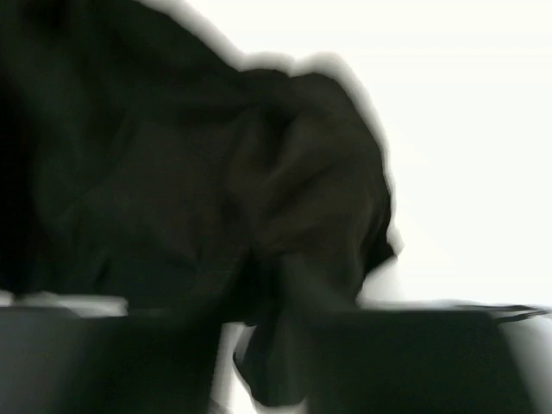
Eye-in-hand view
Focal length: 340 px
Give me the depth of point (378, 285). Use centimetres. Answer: 38.0 centimetres
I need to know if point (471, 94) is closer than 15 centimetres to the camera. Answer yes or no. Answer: no
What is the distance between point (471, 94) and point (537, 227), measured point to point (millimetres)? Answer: 154 millimetres
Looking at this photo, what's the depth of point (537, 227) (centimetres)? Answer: 33.8 centimetres
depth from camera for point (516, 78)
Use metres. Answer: 0.349 metres
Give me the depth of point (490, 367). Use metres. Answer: 0.030 metres
